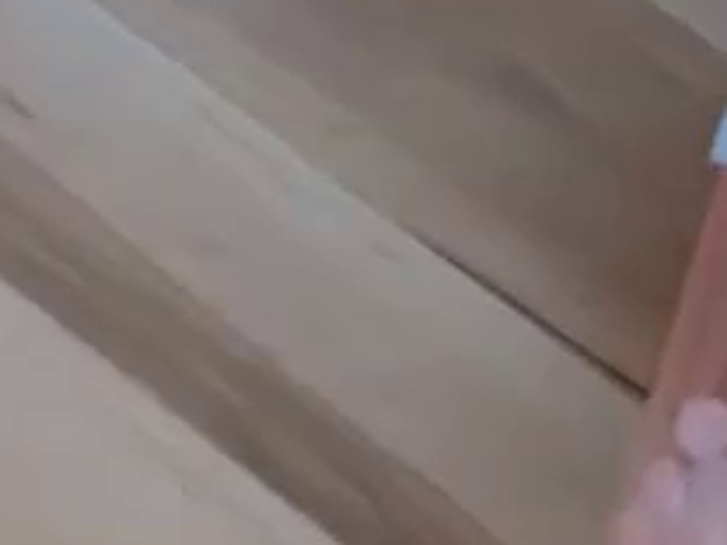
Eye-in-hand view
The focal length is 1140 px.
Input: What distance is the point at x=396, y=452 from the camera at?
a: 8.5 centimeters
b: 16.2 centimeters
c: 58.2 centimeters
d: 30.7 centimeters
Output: b
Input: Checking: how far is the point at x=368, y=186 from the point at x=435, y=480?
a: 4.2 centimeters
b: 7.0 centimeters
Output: a
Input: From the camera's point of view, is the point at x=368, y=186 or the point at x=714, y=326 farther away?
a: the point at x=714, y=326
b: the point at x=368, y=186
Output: b
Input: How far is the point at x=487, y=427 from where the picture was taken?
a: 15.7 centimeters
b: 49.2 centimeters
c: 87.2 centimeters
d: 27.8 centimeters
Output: a
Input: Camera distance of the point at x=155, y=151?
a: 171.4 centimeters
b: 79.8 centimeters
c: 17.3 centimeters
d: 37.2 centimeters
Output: c
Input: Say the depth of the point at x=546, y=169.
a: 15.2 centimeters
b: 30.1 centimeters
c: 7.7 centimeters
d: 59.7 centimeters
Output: a
